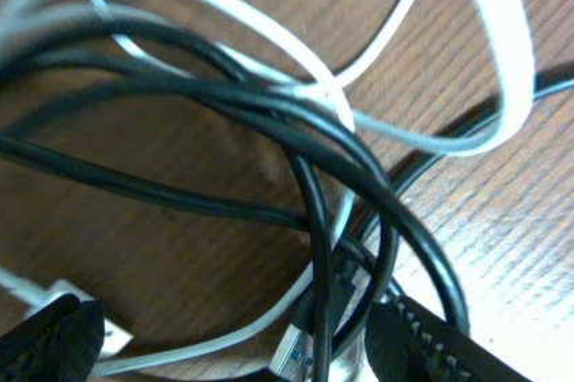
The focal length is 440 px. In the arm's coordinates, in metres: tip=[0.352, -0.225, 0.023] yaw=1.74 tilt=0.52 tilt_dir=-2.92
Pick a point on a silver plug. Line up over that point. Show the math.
Silver plug: at (291, 354)
Spot straight below the gripper: (236, 289)
Gap right in the image ≈ 0.015 m
Gap up in the image ≈ -0.015 m
Image right, in the arm's axes = (cos(yaw), sin(yaw)) = (cos(1.74), sin(1.74)) = (-0.168, 0.986)
Image up, in the arm's axes = (-sin(yaw), cos(yaw)) = (-0.986, -0.168)
Move = gap right × image right + gap up × image up = 0.015 × (-0.168, 0.986) + (-0.015) × (-0.986, -0.168) = (0.012, 0.017) m
New position = tip + move = (0.352, -0.225) + (0.012, 0.017) = (0.364, -0.208) m
Length of the move = √(0.012² + 0.017²) = 0.021 m
Lined up before the move (within 0.02 m)? 0.021 ≥ 0.02, so no
